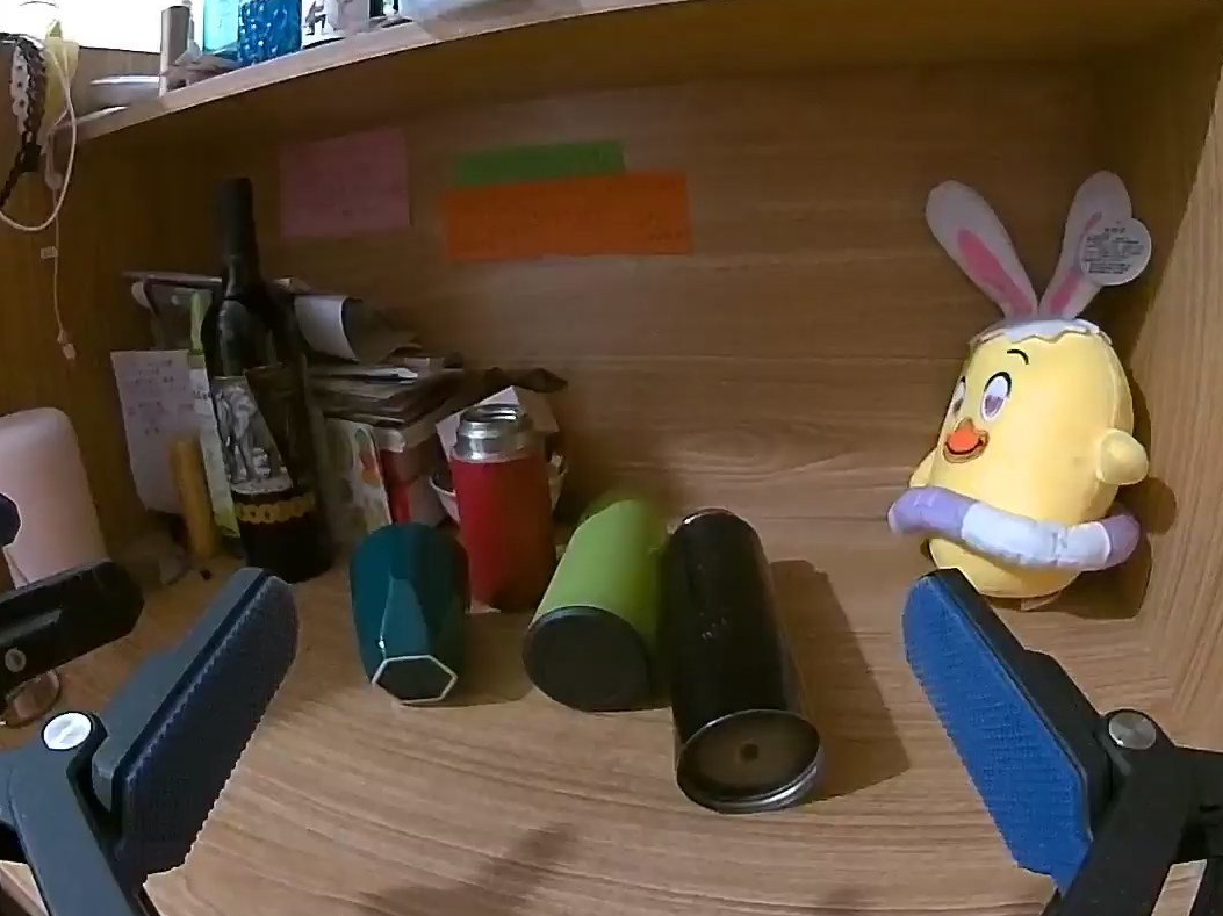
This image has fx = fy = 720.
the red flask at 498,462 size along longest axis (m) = 0.138
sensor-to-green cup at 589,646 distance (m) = 0.341
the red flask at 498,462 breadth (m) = 0.058
